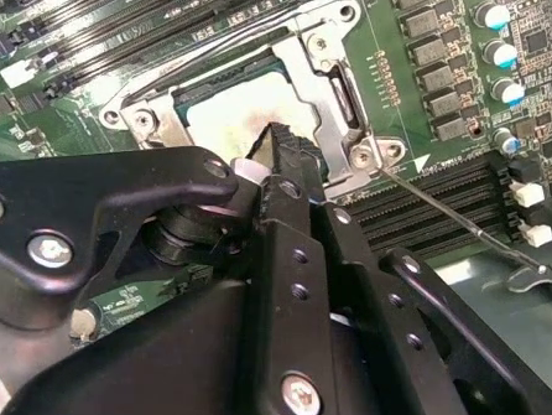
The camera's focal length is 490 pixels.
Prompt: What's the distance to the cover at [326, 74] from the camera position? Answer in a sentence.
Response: It's 17.6 centimeters away.

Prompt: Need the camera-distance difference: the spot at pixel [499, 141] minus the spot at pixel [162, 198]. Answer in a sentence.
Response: It's 9.3 centimeters deeper.

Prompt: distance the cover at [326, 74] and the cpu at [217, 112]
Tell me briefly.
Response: Approximately 4.1 centimeters.

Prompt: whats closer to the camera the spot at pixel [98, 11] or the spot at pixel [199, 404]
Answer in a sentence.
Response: The spot at pixel [199, 404] is closest.

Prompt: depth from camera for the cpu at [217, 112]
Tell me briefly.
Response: Estimated at 17.4 centimeters.

